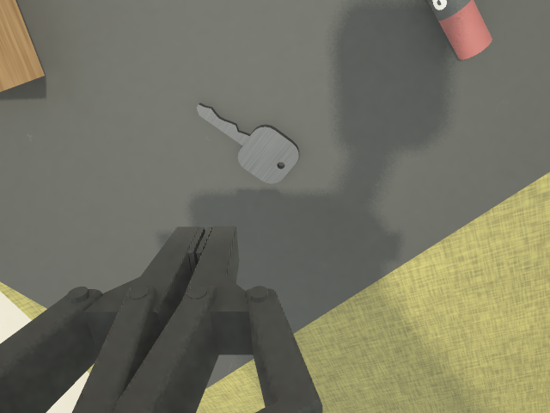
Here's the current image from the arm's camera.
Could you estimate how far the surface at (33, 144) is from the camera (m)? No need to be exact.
roughly 0.21 m
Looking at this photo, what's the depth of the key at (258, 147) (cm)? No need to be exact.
roughly 19 cm
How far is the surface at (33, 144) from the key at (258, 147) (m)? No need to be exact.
roughly 0.12 m
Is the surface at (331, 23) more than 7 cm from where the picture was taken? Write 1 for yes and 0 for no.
1
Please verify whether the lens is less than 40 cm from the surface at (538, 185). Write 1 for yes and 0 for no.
1
